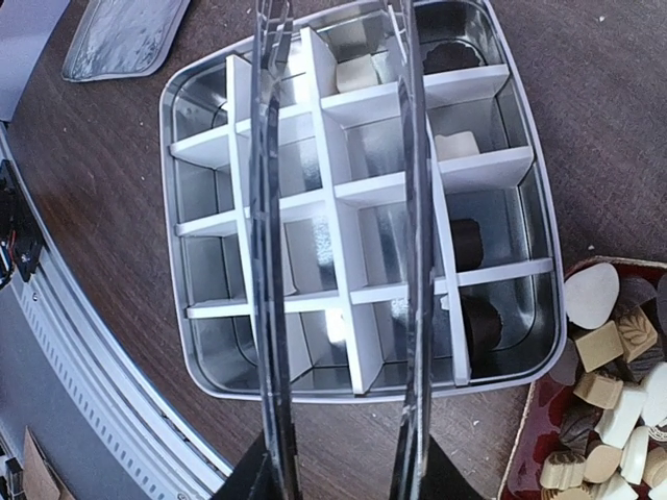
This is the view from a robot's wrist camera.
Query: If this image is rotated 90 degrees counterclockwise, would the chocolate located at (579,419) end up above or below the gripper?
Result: above
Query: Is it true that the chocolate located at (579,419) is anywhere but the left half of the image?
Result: yes
